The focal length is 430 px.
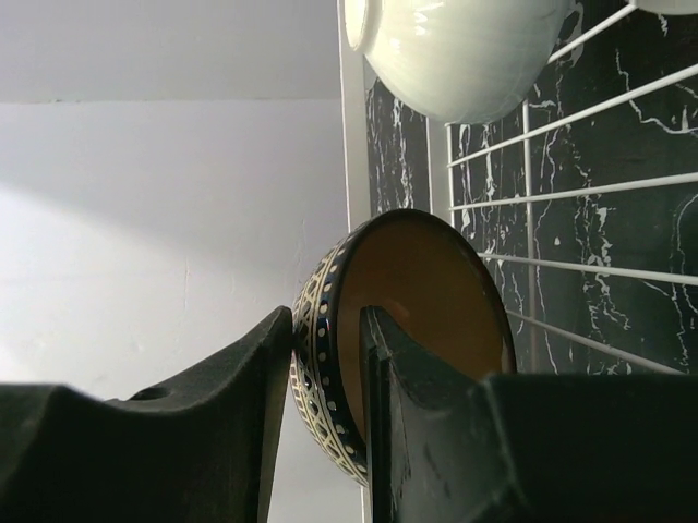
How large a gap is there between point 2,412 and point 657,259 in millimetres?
206

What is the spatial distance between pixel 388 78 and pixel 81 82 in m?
0.674

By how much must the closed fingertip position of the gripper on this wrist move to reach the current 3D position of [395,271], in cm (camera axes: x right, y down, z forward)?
(2.8, -1.4, 3.9)

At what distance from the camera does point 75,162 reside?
72.2cm

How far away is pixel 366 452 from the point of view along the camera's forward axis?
128 mm

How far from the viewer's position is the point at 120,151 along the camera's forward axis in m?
0.732

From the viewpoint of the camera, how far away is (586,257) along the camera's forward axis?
21.3 centimetres

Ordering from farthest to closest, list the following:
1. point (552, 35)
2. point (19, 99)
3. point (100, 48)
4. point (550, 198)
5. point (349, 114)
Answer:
point (19, 99) > point (100, 48) > point (349, 114) > point (550, 198) > point (552, 35)

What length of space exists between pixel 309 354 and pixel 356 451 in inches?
1.29

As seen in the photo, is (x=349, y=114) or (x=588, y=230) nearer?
(x=588, y=230)

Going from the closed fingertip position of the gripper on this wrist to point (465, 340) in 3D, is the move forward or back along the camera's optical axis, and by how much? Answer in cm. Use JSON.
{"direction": "forward", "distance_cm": 4.6}

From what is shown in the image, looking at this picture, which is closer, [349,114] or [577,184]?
[577,184]

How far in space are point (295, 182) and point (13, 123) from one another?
1.554 ft

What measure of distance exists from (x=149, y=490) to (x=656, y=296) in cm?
19.4

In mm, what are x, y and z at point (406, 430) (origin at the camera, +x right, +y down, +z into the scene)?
(9, 27, 69)

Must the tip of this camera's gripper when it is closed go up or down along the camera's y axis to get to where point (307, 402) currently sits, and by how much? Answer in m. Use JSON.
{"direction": "down", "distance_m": 0.028}

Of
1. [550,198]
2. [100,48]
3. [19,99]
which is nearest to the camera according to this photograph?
[550,198]

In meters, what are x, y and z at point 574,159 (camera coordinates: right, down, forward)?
(0.114, -0.054, 0.217)

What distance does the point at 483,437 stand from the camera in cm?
4.2

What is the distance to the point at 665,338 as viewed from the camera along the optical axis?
0.170m

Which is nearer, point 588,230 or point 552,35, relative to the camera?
point 552,35

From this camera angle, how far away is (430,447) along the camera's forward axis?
0.053 m

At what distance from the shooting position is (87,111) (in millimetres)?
722

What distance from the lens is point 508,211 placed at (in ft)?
0.932

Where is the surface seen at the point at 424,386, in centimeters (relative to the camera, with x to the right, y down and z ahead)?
(1.4, 2.2, 7.8)

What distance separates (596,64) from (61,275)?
0.811 m

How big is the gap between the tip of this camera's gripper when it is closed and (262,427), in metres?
0.055
